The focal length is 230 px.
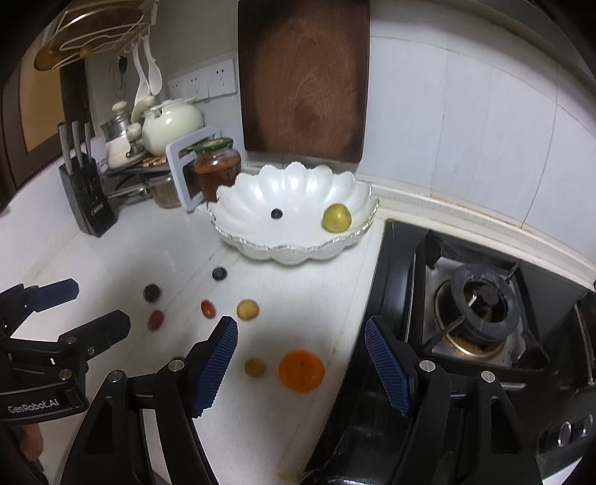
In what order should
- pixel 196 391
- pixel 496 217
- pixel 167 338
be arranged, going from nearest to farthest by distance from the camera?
1. pixel 196 391
2. pixel 167 338
3. pixel 496 217

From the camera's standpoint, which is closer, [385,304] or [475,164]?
[385,304]

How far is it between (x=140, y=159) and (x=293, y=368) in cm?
60.2

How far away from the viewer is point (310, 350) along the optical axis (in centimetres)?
24.3

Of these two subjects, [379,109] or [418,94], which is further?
[379,109]

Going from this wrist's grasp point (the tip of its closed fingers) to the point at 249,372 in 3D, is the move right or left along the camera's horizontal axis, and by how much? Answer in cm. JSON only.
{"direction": "left", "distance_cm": 5.5}

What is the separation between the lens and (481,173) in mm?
327

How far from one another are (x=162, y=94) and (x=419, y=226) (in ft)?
2.556

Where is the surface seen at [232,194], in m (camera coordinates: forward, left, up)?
(0.418, 0.131, 0.120)

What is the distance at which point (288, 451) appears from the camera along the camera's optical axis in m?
0.158

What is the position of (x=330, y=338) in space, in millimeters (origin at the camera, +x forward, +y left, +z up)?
(253, -34, -95)

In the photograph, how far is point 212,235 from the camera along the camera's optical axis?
40.9 centimetres

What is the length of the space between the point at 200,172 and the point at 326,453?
1.576 ft

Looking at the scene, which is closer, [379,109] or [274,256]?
[274,256]

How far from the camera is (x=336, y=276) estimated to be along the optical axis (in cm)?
32.5

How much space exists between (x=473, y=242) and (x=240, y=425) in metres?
0.487

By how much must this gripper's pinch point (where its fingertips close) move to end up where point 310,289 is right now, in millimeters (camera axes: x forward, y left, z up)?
(179, -12, -8)

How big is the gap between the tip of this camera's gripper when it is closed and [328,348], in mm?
137

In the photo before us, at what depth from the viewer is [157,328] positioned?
259 mm

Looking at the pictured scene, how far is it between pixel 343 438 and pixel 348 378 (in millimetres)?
66

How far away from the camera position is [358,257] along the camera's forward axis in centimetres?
35.2

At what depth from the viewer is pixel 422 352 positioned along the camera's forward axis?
0.181 metres

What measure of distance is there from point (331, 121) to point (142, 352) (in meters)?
0.482

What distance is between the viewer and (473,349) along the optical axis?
20.1 cm

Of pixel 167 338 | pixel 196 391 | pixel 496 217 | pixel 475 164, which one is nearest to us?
pixel 196 391

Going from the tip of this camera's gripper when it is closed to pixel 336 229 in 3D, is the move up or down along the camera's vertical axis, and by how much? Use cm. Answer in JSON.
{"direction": "up", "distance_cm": 8.0}

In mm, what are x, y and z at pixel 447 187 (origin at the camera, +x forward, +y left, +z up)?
(383, -297, 141)
